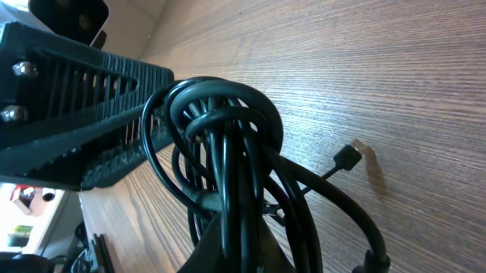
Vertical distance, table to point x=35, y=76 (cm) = 19.7
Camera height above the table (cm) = 19.0
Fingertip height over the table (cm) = 12.0
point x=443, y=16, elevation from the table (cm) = 0.0
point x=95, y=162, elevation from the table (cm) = 15.7
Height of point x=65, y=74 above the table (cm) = 18.8
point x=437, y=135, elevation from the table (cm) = 0.0
